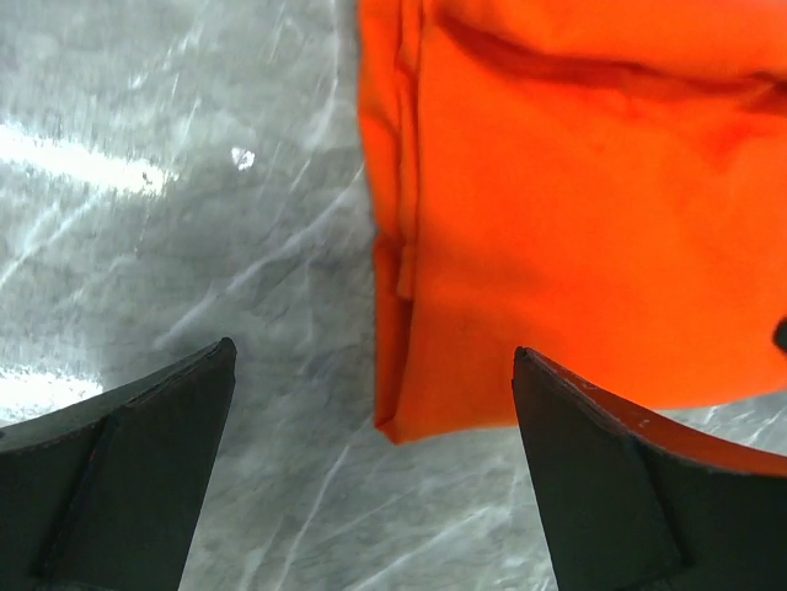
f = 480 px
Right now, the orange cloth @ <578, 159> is 101 millimetres from the gripper tips.
